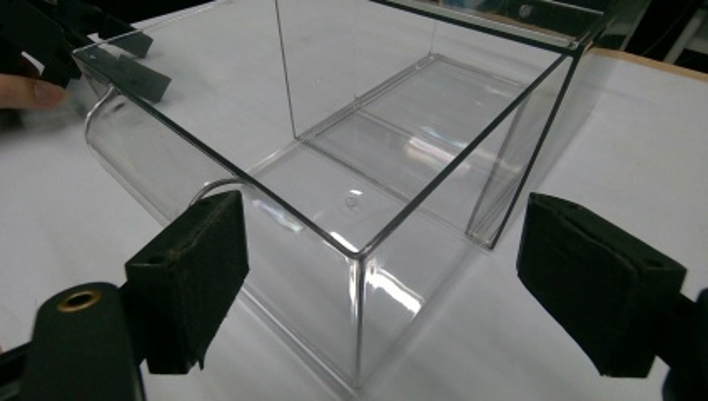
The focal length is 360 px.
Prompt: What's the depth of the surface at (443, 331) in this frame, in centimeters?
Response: 16.6 cm

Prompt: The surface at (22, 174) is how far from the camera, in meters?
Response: 0.238 m

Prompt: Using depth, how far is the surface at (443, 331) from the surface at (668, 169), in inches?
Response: 8.2 in

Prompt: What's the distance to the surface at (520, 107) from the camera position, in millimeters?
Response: 122 mm

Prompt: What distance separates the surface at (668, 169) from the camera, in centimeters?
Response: 24.7 cm

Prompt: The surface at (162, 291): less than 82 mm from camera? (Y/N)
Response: Y

